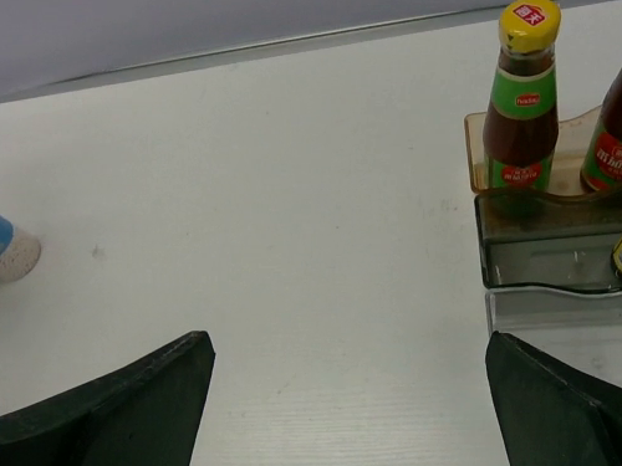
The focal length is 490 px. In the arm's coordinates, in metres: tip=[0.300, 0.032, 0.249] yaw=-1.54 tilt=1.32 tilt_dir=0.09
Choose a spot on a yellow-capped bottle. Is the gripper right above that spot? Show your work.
Yellow-capped bottle: pixel (520, 129)
Where the gripper would land: (426, 442)
Gap right in the picture ≈ 0.086 m
Gap up in the picture ≈ 0.179 m
Picture right, in the arm's axes = (cos(yaw), sin(yaw)) = (cos(-1.54), sin(-1.54)) = (0.031, -1.000)
Picture up, in the arm's axes = (-sin(yaw), cos(yaw)) = (1.000, 0.031)
Move = gap right × picture right + gap up × picture up = 0.086 × (0.031, -1.000) + 0.179 × (1.000, 0.031) = (0.182, -0.080) m
Goal = tip + move = (0.300, 0.032) + (0.182, -0.080) = (0.482, -0.048) m
Distance to move = √(0.182² + (-0.080)²) = 0.199 m
Lined up (within 0.02 m)? 0.199 ≥ 0.02, so no
